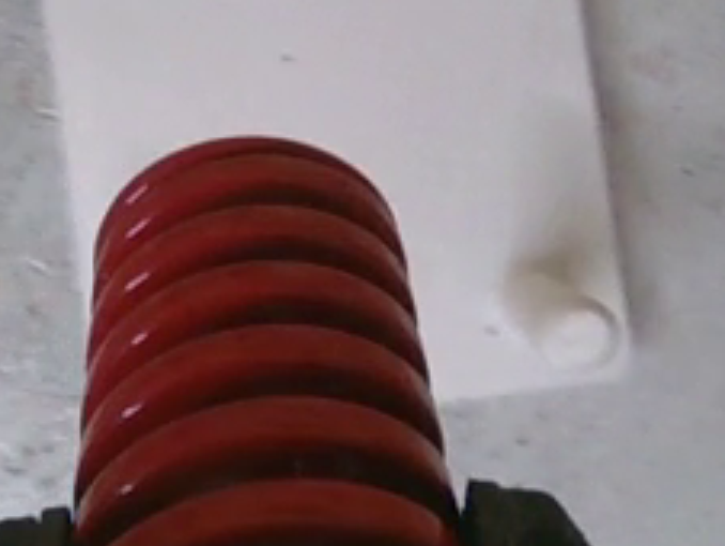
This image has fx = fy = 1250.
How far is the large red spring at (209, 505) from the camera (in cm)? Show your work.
Physical span ~ 2.7 cm
Endpoints: (78, 505), (453, 505)
Apparent span = 453 - 78 = 375 px
Depth = focal length * physical span / apparent span = 1250 * 2.7 / 375 = 9.0 cm
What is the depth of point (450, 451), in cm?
29.0
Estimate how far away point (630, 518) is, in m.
0.286
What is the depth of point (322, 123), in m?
0.279
